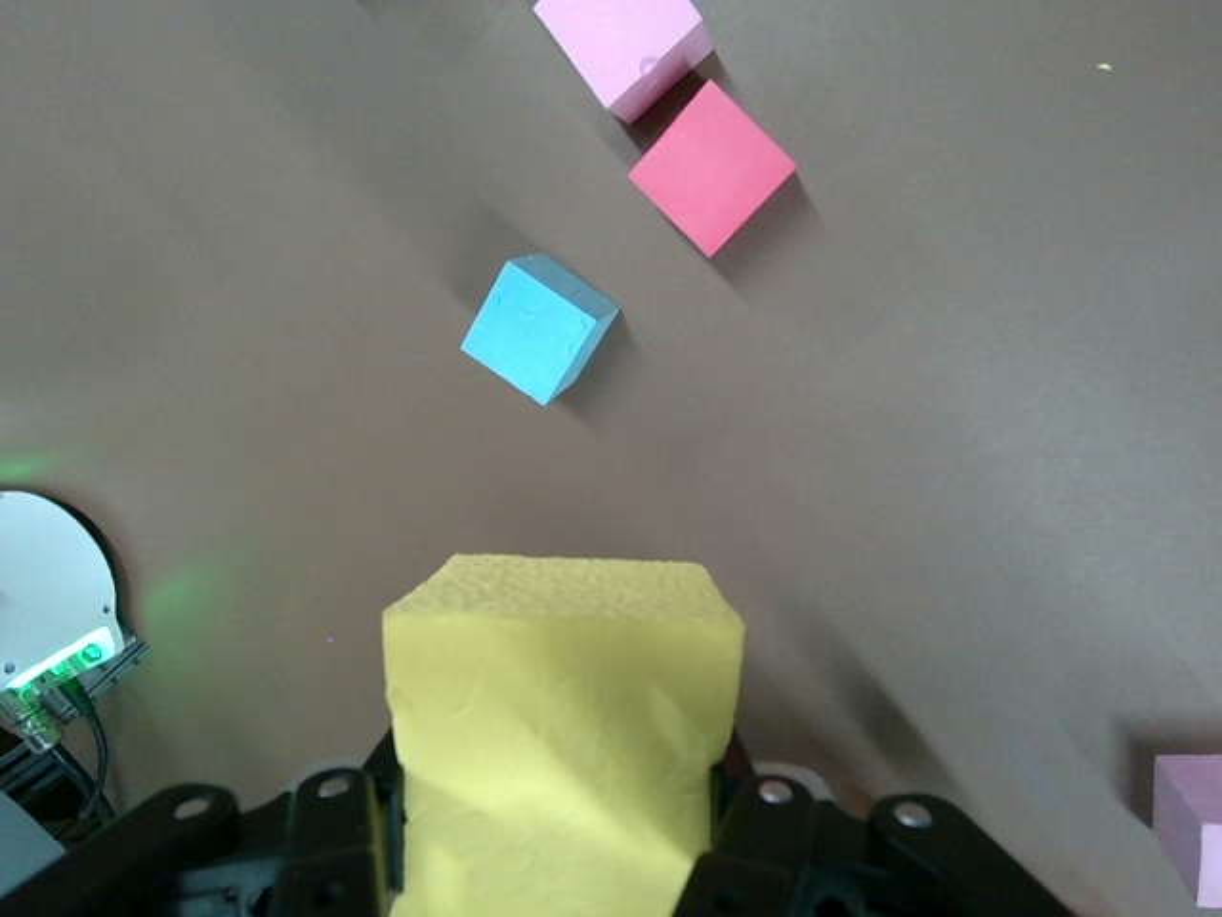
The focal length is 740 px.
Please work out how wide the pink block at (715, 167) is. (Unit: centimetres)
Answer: 6 cm
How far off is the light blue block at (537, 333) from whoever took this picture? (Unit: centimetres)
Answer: 41 cm
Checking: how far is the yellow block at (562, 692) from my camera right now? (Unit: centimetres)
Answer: 12 cm
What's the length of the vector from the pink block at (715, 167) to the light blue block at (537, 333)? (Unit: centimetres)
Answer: 13 cm
